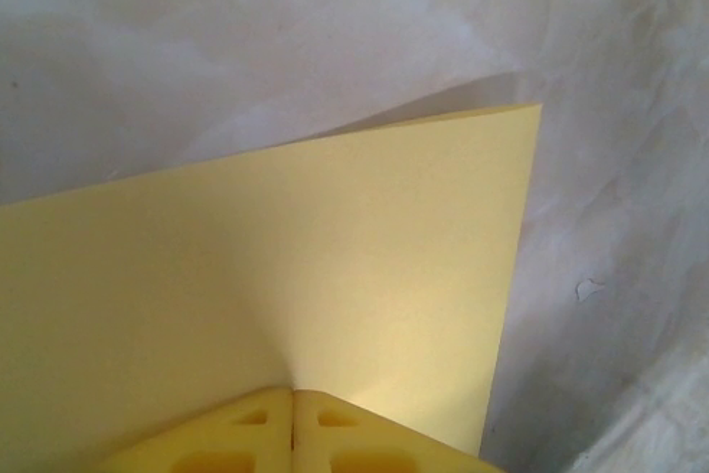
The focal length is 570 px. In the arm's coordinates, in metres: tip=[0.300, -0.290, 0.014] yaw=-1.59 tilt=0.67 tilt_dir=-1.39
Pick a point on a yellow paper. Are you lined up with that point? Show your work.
Yellow paper: pixel (340, 266)
Spot straight below the gripper: (288, 416)
Offset right in the image: about 0.010 m
Offset up in the image: about 0.025 m
Image right, in the arm's axes = (cos(yaw), sin(yaw)) = (cos(-1.59), sin(-1.59)) = (-0.019, -1.000)
Image up, in the arm's axes = (-sin(yaw), cos(yaw)) = (1.000, -0.019)
Move = offset right * image right + offset up * image up = 0.010 * (-0.019, -1.000) + 0.025 * (1.000, -0.019) = (0.025, -0.010) m
Target = tip + move = (0.300, -0.290) + (0.025, -0.010) = (0.325, -0.300) m
Length of the move = sqrt(0.025^2 + (-0.010)^2) = 0.027 m
Lined up (within 0.02 m)? 0.027 >= 0.02, so no
